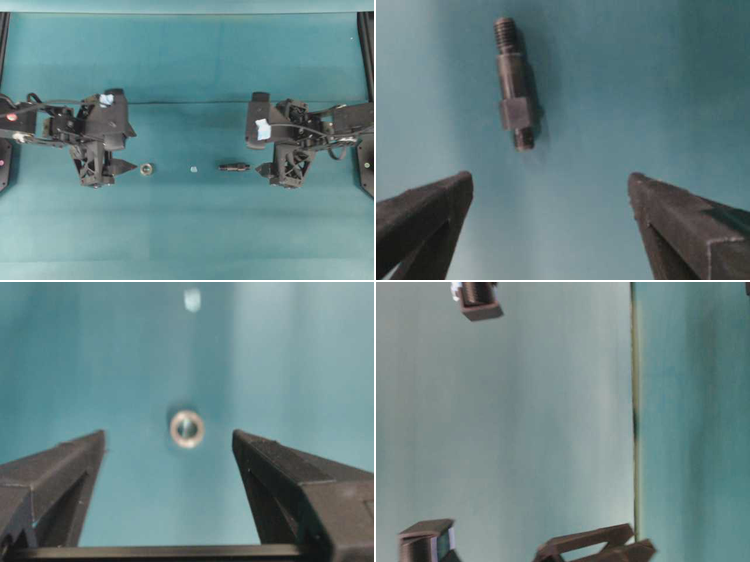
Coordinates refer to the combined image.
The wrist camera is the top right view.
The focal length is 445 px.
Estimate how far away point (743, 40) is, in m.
0.229
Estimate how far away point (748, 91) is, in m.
0.235
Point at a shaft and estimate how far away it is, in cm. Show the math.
Pixel: (515, 85)
Opposite edges: (507, 18), (520, 151)
Size in the image = sqrt((520 - 507)^2 + (151 - 18)^2) = 134 px
Physical size ≈ 6.6 cm
Distance = focal length * physical size / size in the image = 445 * 6.6 / 134 = 21.9 cm
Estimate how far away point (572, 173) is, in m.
0.242
